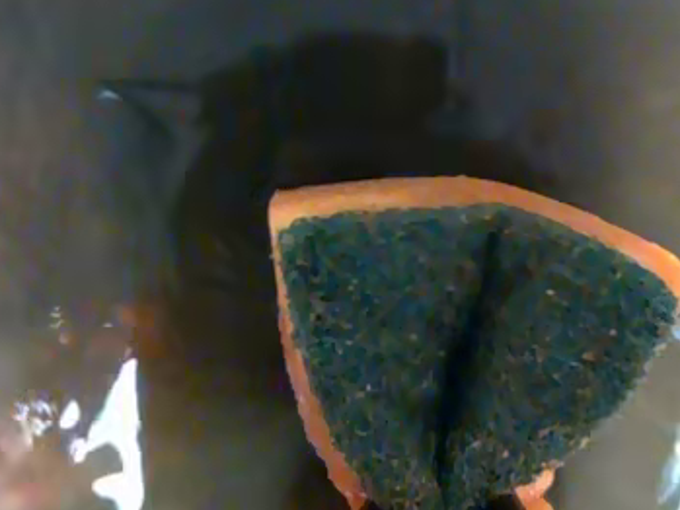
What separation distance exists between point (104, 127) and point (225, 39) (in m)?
0.02

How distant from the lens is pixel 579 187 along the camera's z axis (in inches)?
4.10

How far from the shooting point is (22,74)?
10.1 centimetres

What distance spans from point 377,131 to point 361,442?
0.05 m

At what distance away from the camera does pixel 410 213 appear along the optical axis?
7.5cm

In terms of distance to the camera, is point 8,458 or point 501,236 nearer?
point 501,236

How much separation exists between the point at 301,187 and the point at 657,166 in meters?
0.06

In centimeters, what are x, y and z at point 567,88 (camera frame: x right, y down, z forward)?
(3.8, -2.8, 10.1)

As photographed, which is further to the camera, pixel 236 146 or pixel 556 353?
pixel 236 146

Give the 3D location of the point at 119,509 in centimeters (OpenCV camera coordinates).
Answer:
(-3.7, 4.4, 11.4)

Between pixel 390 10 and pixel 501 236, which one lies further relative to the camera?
pixel 390 10

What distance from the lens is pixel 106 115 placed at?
102mm

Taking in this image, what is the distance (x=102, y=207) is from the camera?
0.342 feet

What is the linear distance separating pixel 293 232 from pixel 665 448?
0.282 feet

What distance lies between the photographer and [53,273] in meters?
0.11

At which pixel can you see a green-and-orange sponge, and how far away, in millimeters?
(464, 361), 77 millimeters

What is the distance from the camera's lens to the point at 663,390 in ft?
0.36

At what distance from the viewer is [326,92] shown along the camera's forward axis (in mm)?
101
